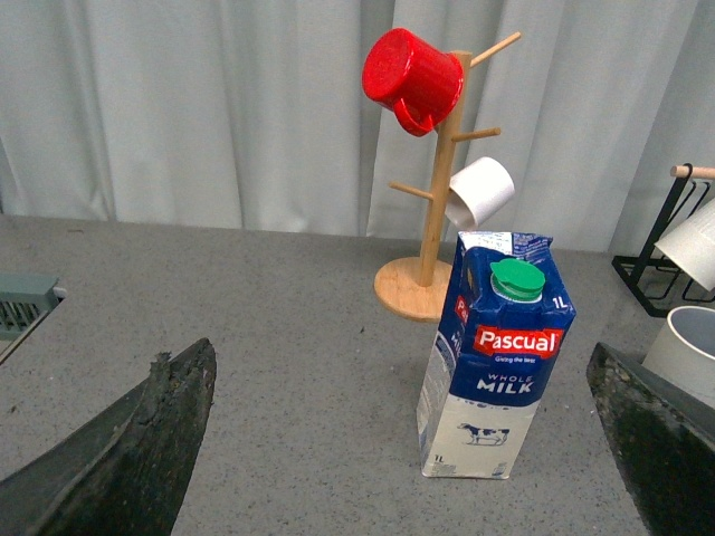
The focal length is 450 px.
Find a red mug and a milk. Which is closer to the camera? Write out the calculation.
Red mug: at (411, 68), depth ≈ 38.3 cm
Milk: at (497, 369), depth ≈ 28.3 cm
Comparison: 28.3 < 38.3
Closer: milk
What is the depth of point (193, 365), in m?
0.09
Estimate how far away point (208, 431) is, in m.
0.40
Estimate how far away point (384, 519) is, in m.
0.34
